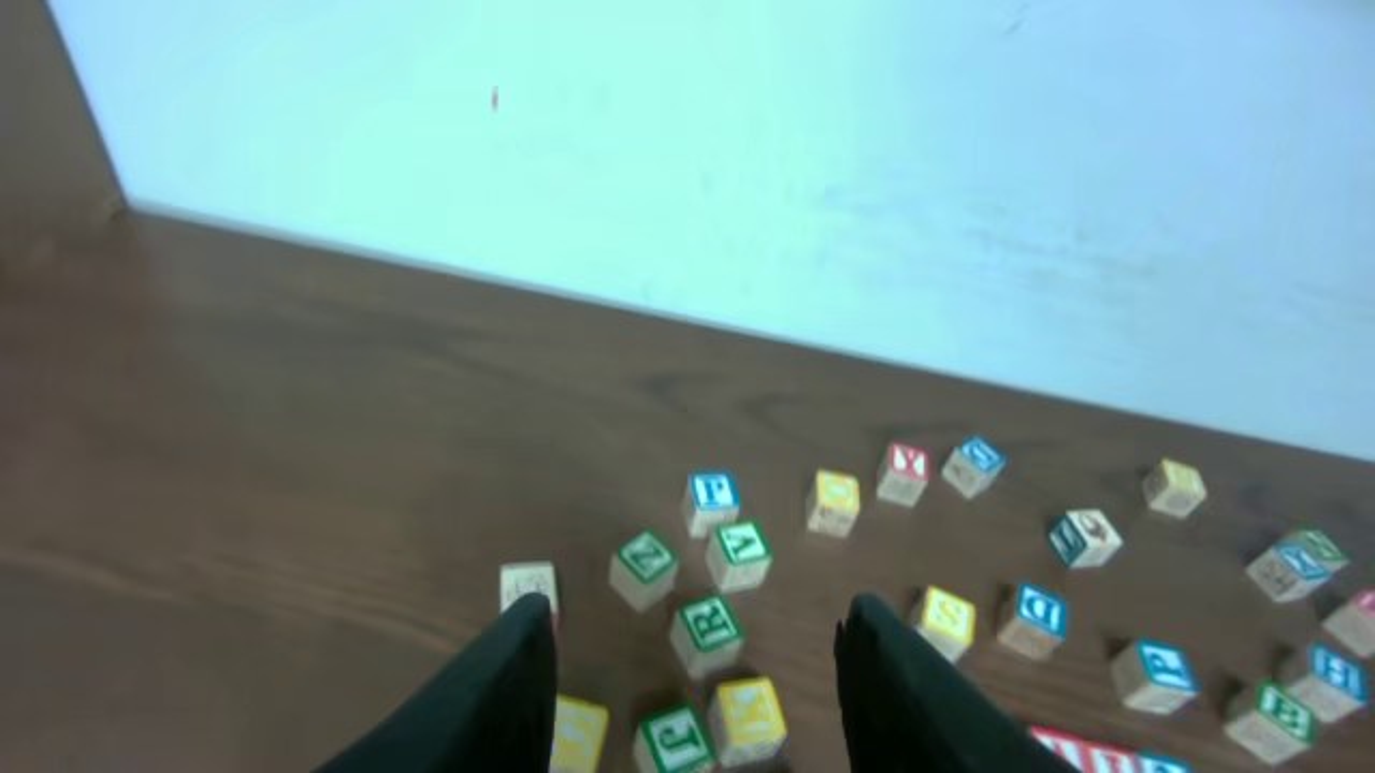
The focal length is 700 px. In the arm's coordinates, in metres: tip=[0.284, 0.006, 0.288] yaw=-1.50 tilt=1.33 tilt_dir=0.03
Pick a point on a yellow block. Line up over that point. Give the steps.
Yellow block: at (753, 711)
Spot straight below the gripper: below the picture
Offset right in the picture ≈ 0.082 m
Offset up in the picture ≈ 0.114 m
Picture right, in the arm's axes = (cos(yaw), sin(yaw)) = (cos(-1.50), sin(-1.50)) = (0.071, -0.997)
Picture up, in the arm's axes = (-sin(yaw), cos(yaw)) = (0.997, 0.071)
Move = offset right × picture right + offset up × picture up = 0.082 × (0.071, -0.997) + 0.114 × (0.997, 0.071) = (0.119, -0.074) m
Target = tip + move = (0.284, 0.006) + (0.119, -0.074) = (0.403, -0.068) m
Distance to move = √(0.119² + (-0.074)²) = 0.140 m
Already lined up (within 0.02 m)? 0.140 ≥ 0.02, so no
